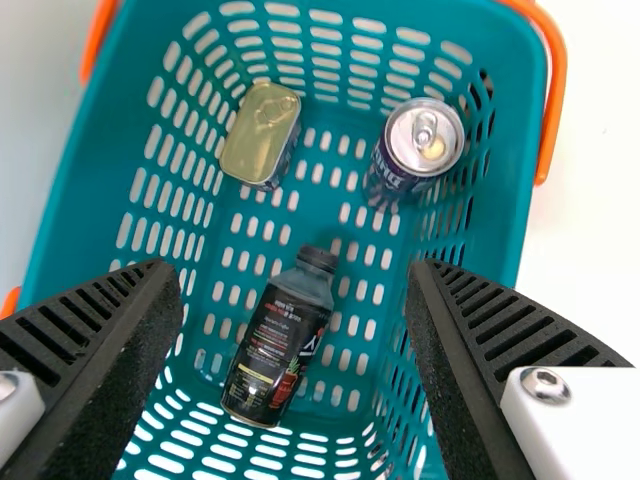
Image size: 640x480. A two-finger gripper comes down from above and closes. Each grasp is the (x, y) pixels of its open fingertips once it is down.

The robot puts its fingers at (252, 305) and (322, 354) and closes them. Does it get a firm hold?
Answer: Yes

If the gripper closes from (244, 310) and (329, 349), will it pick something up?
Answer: Yes

